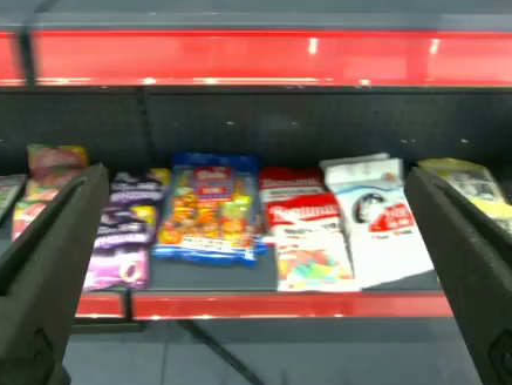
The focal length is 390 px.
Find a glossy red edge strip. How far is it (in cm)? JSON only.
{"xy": [192, 56], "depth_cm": 29.5}
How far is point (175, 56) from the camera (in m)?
0.295
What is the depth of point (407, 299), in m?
0.612
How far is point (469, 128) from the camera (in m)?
0.740
